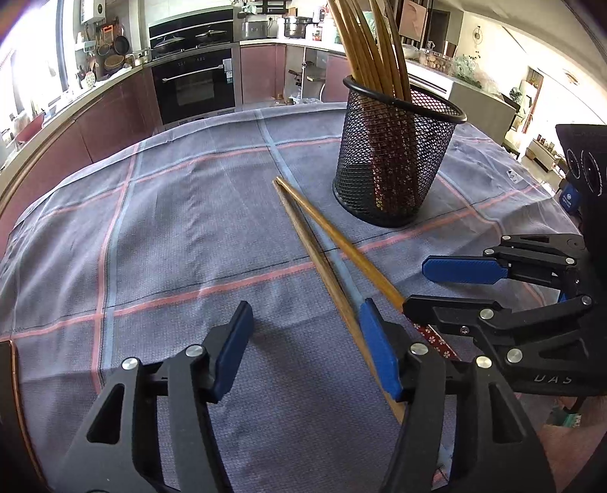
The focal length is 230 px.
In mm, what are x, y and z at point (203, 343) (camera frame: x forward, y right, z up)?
(84, -42, -40)

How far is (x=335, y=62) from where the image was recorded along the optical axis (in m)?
0.980

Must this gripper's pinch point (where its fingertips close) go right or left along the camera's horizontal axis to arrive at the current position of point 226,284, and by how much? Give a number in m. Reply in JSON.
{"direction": "left", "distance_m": 0.048}

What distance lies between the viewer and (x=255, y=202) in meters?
0.182

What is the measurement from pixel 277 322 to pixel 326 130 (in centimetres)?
23.9

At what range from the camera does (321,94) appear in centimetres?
127.7

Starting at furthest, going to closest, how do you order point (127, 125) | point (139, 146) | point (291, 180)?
point (127, 125) > point (139, 146) > point (291, 180)

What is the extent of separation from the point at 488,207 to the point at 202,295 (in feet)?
0.941

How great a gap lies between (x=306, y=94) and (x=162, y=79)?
1.352 meters

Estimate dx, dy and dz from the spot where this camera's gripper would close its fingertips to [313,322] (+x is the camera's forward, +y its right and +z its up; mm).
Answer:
(-5, 4, -8)

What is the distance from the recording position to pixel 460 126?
368 mm

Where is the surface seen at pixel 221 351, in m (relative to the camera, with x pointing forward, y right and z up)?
(0.078, -0.032, -0.040)

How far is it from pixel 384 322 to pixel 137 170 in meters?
0.278

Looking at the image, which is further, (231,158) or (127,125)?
(127,125)

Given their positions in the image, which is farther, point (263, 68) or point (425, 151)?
point (263, 68)

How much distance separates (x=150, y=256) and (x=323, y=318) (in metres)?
0.129

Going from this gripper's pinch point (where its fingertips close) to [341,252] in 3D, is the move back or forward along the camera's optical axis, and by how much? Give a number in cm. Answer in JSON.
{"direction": "forward", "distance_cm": 2.6}

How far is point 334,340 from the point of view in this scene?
0.120m

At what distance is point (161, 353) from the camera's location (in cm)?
10.3

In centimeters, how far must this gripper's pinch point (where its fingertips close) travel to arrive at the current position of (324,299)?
1.3

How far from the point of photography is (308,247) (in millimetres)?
157

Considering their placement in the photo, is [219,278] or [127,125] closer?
[219,278]

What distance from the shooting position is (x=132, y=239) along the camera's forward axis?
14.9cm

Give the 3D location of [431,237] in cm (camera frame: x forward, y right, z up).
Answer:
(17.0, 10.2, 0.6)

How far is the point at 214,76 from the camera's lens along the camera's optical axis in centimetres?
162.3

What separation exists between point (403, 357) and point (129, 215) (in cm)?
22.3

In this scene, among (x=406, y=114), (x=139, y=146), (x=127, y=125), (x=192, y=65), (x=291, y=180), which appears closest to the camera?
(x=406, y=114)
